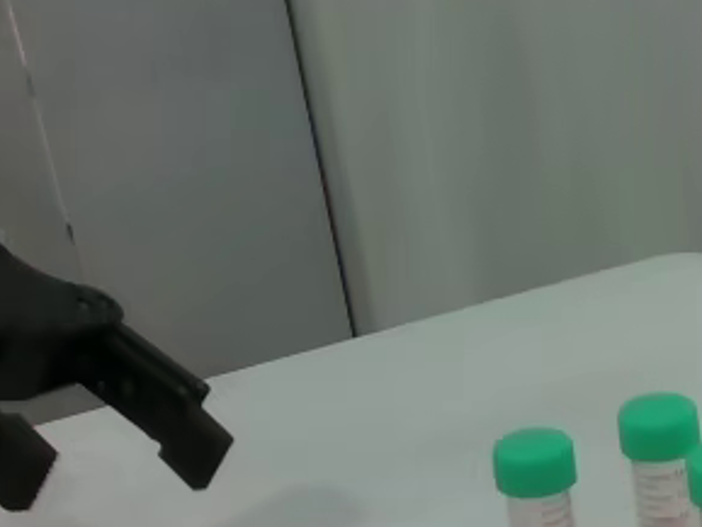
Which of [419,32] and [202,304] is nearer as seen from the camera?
[419,32]

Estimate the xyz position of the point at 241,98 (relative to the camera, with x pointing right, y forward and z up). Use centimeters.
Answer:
(-16.3, 223.2, 24.8)

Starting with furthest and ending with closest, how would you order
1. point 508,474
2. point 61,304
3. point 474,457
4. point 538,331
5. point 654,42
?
point 654,42 > point 538,331 > point 474,457 > point 61,304 > point 508,474

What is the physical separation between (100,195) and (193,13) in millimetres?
308

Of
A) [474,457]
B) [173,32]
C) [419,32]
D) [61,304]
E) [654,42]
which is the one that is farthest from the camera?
[173,32]

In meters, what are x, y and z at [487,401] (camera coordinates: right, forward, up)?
(0.069, 0.739, -0.070)

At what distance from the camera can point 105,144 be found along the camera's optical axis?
2.229m

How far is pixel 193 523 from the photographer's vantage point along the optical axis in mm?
659

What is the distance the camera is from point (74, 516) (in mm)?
684

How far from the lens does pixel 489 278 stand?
1762 mm

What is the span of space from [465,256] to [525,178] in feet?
0.855

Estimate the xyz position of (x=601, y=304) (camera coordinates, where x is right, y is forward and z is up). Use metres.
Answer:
(0.146, 0.851, -0.024)

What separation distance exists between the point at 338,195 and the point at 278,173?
0.107 m

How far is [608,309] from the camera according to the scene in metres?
0.841

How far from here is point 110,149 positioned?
2.233m

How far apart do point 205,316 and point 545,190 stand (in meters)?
0.921

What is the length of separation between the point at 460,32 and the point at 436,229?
1.073ft

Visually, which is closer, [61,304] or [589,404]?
[61,304]

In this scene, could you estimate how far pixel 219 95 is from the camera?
87.65 inches

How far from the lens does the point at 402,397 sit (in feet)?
2.505

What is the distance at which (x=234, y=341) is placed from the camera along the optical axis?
2356 mm

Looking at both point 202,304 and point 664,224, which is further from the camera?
point 202,304
